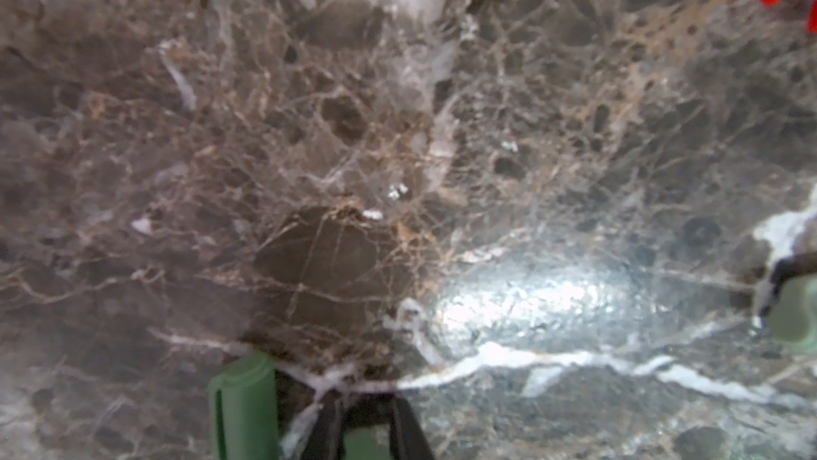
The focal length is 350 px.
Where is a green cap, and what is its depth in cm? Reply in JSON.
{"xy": [241, 389], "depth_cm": 8.3}
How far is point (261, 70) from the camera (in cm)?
7.3
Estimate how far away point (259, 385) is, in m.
0.084
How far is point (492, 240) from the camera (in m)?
0.086
